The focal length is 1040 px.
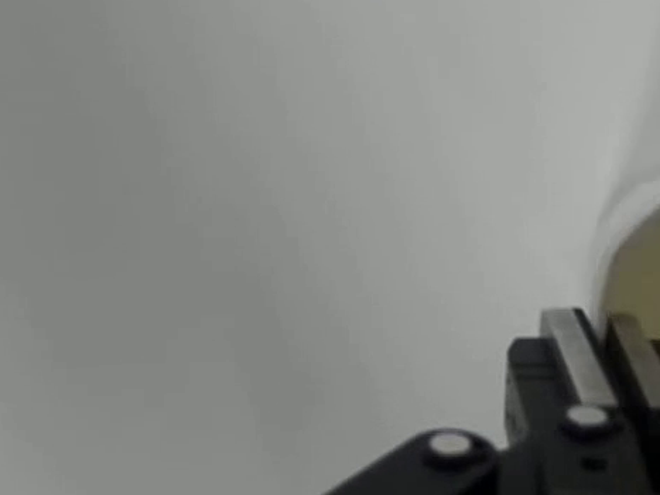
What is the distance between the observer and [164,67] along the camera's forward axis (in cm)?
27.7

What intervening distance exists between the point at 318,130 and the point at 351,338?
5.6 centimetres

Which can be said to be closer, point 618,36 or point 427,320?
point 618,36

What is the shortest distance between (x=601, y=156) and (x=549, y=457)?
0.145 meters

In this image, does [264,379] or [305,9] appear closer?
[305,9]

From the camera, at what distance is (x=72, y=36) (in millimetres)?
282

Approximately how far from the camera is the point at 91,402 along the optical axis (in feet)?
0.993

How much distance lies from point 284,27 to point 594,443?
170mm

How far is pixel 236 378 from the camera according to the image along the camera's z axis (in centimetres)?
28.9

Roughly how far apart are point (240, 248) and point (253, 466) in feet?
0.206

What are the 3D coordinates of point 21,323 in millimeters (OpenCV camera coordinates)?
(-87, 22, 303)

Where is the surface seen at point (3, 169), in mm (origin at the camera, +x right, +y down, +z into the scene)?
(-90, -22, 295)

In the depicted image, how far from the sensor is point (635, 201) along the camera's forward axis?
0.246 meters

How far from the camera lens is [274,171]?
275mm

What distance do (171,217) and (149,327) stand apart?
0.033 metres

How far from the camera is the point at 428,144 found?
26.3cm

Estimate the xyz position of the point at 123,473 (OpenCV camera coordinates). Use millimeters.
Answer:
(-59, 66, 305)

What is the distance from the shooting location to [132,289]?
0.958ft

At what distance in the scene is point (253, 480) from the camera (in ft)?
0.965

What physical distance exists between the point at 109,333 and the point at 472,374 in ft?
0.338

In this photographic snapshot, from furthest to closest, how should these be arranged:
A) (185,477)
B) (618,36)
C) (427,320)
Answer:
(185,477) > (427,320) > (618,36)

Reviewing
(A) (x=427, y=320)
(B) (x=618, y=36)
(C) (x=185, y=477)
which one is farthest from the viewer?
(C) (x=185, y=477)

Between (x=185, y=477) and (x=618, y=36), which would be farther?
(x=185, y=477)
